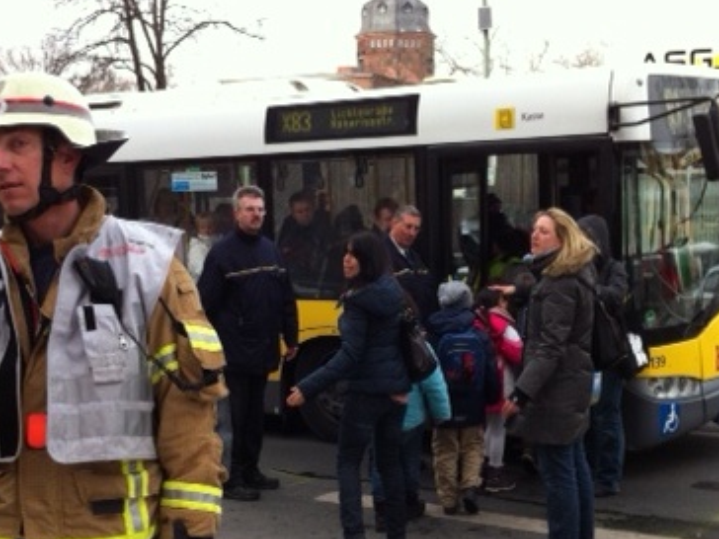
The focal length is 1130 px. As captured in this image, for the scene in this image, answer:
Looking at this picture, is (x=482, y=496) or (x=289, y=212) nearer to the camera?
(x=482, y=496)

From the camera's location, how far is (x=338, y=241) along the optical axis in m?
8.74

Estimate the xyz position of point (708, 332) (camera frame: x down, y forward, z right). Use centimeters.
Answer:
(43, 767, 237)

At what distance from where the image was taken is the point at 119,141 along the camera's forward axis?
9.00 ft

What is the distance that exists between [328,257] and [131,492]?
20.8ft

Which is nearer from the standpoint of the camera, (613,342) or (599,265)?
(613,342)

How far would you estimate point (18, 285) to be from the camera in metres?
2.53

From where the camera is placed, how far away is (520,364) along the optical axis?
6.95 metres

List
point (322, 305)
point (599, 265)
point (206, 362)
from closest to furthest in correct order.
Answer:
point (206, 362), point (599, 265), point (322, 305)

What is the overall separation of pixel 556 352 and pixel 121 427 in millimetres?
3392

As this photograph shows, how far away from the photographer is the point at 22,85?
2.52m

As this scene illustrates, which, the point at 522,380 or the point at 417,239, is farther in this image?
the point at 417,239

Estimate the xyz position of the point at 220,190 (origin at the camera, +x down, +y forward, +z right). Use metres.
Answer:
(-0.64, 9.28, -1.14)

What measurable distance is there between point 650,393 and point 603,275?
99cm

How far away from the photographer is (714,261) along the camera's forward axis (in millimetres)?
7880

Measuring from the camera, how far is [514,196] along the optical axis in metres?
7.96

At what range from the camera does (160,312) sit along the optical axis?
2554 millimetres

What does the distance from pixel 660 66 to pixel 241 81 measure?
4000mm

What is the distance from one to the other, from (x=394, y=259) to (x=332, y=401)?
2.21 metres

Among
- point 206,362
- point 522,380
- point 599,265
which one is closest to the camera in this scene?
point 206,362

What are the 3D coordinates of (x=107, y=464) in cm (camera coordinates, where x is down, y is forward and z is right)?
(43, 245, -55)

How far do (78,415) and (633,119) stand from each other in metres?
5.69

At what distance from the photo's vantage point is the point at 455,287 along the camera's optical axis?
653cm
